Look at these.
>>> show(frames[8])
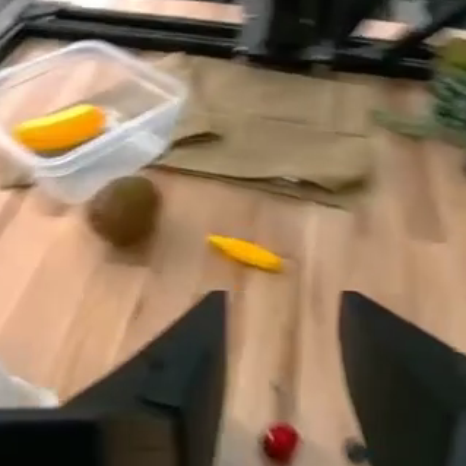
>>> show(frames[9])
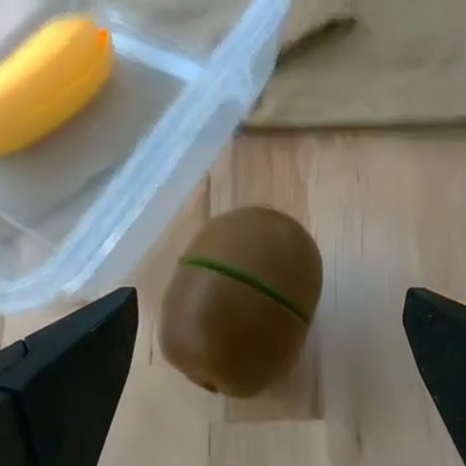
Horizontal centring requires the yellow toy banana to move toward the right.
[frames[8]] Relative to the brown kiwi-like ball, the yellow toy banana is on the right in the image.
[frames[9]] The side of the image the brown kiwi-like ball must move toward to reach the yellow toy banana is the left.
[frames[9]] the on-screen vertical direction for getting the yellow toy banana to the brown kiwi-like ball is down
